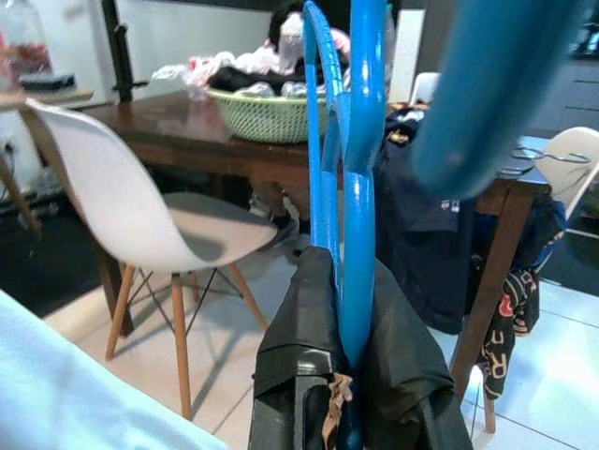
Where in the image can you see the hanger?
(348, 179)

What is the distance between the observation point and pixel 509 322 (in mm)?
731

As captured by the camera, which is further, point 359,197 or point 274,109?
point 274,109

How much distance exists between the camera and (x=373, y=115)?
69 mm

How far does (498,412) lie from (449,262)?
58.5 cm

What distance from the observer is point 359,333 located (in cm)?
6.7

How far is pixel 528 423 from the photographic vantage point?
3.092 feet

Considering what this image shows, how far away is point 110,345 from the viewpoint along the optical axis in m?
1.023

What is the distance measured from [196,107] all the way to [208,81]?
308mm

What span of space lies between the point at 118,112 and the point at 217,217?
1.174 feet

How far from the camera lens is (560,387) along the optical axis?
104.0 cm

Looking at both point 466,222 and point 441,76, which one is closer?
point 441,76

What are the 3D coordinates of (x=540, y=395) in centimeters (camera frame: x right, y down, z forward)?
(64.7, 47.7, 101.7)

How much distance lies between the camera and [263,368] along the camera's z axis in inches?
2.53

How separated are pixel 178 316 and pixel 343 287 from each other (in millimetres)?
890

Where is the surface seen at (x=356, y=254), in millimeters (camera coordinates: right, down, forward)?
(10, 6, 67)

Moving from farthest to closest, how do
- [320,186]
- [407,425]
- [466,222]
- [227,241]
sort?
[227,241], [466,222], [320,186], [407,425]

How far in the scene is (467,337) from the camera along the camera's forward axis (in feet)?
2.499
